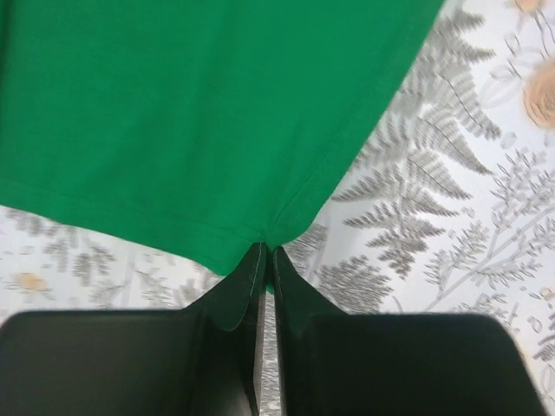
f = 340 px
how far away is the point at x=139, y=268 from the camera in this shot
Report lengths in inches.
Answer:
roughly 9.2 in
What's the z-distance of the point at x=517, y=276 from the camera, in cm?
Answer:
roughly 21.3 cm
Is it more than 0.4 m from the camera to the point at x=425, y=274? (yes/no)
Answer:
no
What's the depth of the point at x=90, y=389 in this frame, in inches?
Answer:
roughly 1.1 in
